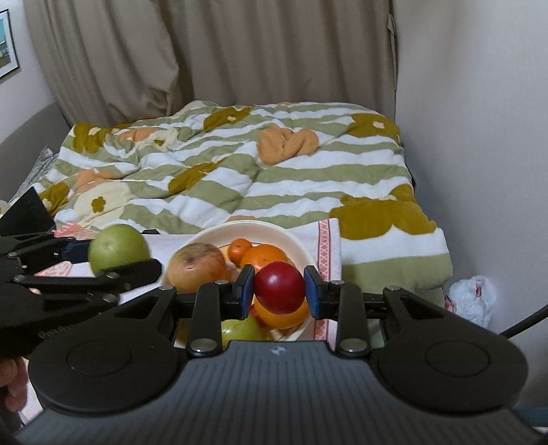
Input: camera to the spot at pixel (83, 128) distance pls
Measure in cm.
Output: 98.7 centimetres
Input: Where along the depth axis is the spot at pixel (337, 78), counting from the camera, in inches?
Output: 47.3 inches
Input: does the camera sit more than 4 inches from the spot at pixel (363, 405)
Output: no
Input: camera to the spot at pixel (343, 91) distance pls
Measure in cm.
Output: 125.1 centimetres
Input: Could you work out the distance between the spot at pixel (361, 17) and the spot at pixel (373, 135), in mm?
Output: 649 millimetres
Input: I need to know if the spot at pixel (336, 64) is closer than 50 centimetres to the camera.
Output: no
